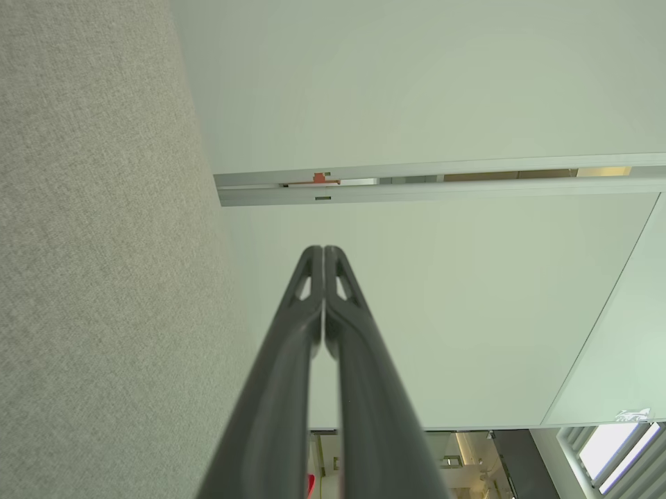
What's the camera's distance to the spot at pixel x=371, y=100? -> about 64.4 centimeters
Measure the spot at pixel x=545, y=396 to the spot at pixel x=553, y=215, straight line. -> about 70.2 centimeters
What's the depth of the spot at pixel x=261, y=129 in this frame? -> about 67.2 centimeters
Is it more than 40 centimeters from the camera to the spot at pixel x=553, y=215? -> yep
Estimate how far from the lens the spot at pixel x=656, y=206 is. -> about 76.3 centimeters
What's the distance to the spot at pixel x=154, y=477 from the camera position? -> about 25.0 centimeters
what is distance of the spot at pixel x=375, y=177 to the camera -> about 73.3 centimeters
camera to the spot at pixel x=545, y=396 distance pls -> about 114.7 centimeters
